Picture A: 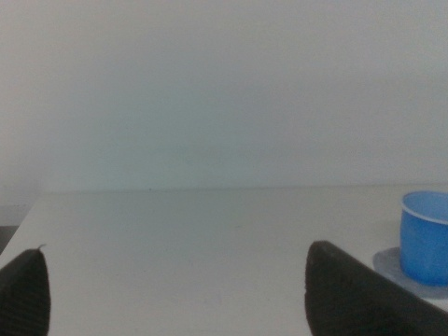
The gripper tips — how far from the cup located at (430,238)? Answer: About 14.3 in.
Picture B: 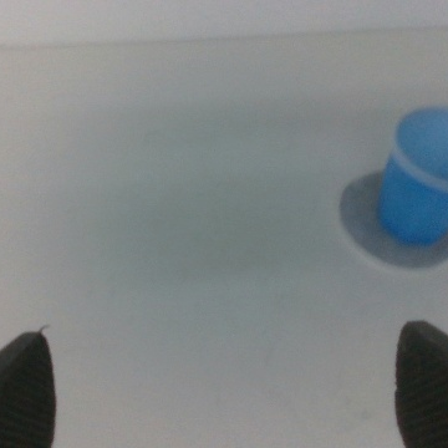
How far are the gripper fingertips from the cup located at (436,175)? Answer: About 10.5 in.
